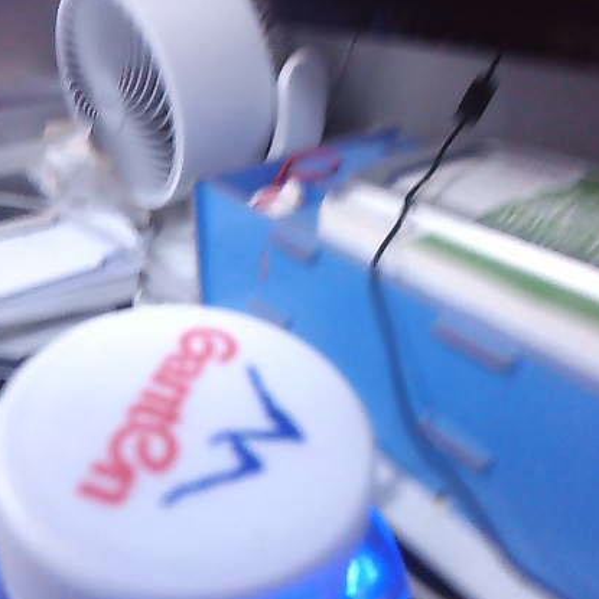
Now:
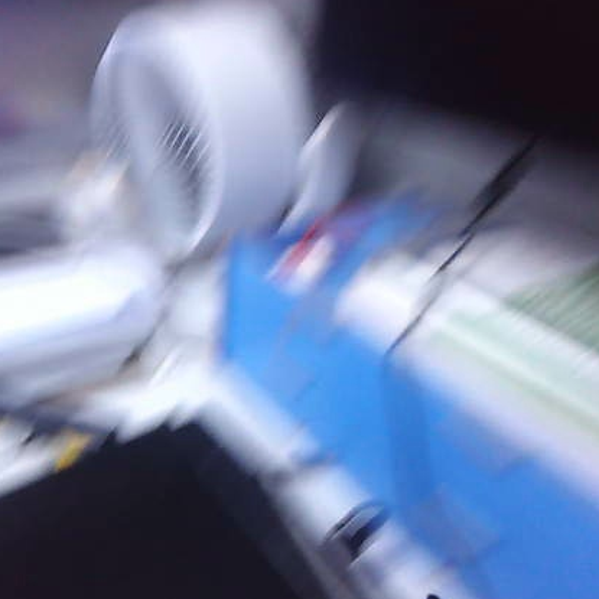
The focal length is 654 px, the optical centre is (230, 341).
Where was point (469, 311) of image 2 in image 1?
[444, 231]
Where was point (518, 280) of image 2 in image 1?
[493, 201]
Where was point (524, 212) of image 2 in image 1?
[501, 136]
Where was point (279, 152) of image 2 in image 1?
[247, 97]
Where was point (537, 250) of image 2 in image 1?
[515, 172]
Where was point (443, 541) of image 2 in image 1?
[430, 470]
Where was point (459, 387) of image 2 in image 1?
[435, 306]
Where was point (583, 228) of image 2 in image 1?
[562, 146]
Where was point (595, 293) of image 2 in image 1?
[575, 208]
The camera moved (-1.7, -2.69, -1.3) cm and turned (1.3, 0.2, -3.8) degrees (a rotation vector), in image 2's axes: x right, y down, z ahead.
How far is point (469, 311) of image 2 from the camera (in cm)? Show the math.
Same point in image 1: (444, 231)
Lens distortion: small
Corrected for the turn = (444, 231) rotated by (-1.3, -0.2, 3.8) degrees = (447, 261)
Shift in y = 261 - 311 = -50 px
Pixels from centre = 261 - 341 = -80 px
Depth = (focal length × move down - pixels from centre × move ahead) / shift = (654 × (-2.69) - (-80) × (-1.3)) / (-50) = (-1759.26 - 104) / (-50) = -1863.26 / (-50) = 37.3 cm
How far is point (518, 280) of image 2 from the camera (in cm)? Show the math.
Same point in image 1: (493, 201)
Lens distortion: small
Corrected for the turn = (493, 201) rotated by (-1.3, -0.2, 3.8) degrees = (497, 234)
Shift in y = 234 - 280 = -46 px
Pixels from centre = 234 - 341 = -107 px
Depth = (focal length × move down - pixels from centre × move ahead) / shift = (654 × (-2.69) - (-107) × (-1.3)) / (-46) = (-1759.26 - 139.1) / (-46) = -1898.36 / (-46) = 41.3 cm
